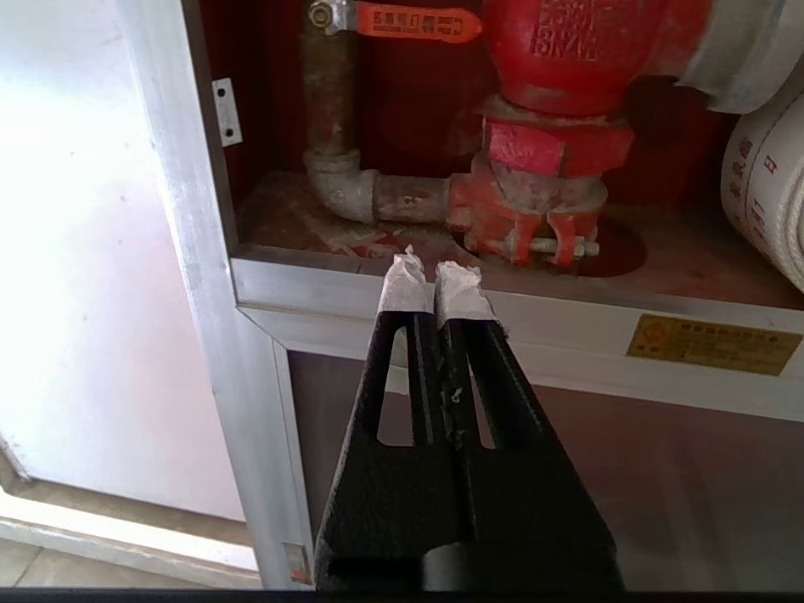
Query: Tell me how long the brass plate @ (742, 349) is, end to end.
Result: 9.1 cm
